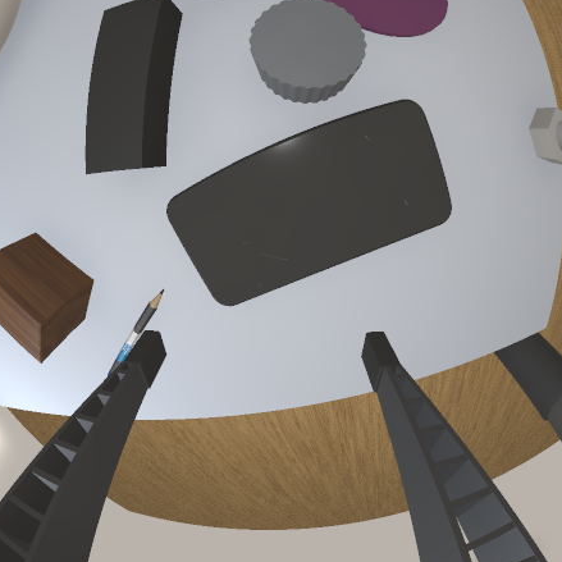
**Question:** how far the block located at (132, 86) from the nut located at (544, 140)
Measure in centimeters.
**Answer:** roughly 25.2 centimeters

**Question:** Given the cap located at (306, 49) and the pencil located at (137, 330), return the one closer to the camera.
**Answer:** the cap

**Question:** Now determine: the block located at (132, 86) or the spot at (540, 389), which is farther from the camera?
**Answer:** the spot at (540, 389)

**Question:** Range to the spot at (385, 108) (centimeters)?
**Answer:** roughly 11.4 centimeters

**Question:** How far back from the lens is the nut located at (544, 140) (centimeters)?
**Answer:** roughly 10.0 centimeters

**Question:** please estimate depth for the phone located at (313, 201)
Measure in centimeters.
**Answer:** roughly 13.8 centimeters

